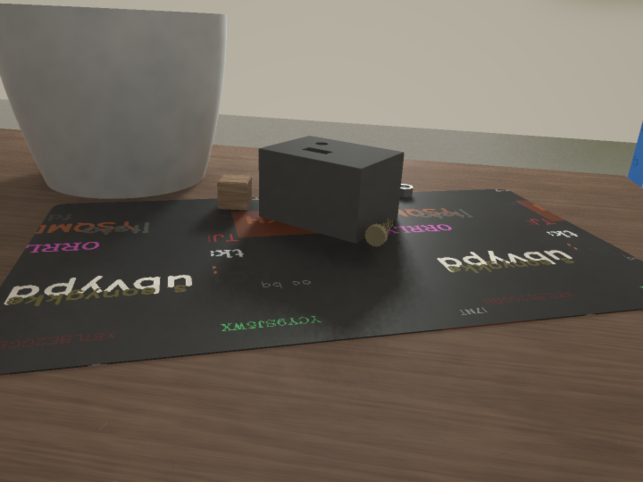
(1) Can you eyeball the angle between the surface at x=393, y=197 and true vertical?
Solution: Around 0°
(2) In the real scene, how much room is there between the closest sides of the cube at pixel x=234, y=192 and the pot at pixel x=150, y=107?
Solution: Around 52mm
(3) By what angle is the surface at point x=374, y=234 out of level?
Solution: Around 90°
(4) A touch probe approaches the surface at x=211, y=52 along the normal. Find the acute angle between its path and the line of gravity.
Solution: Around 85°
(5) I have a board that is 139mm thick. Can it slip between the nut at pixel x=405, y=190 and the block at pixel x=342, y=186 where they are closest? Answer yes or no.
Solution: No
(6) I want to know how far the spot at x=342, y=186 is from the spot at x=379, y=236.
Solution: Around 54mm
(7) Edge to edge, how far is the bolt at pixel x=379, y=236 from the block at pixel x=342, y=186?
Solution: Around 6mm
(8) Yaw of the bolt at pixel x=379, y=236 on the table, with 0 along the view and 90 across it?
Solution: Around 24°
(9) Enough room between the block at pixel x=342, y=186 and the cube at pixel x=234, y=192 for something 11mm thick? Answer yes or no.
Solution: Yes
